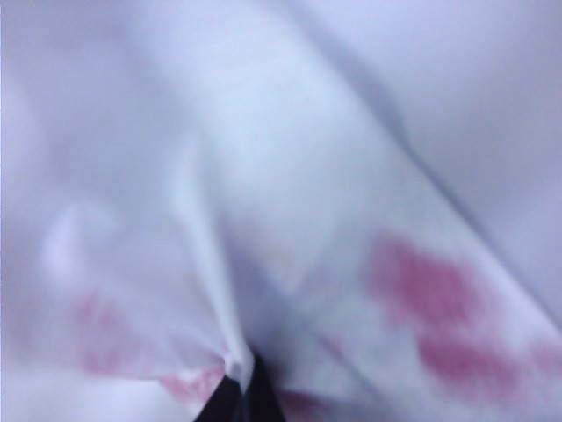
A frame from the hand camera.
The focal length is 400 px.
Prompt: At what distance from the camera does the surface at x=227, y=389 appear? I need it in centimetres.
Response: 8 cm

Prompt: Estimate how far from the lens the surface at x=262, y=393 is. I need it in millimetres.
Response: 82 mm

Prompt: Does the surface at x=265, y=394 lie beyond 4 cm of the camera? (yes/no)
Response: yes

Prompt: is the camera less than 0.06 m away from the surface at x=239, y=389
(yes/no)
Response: no

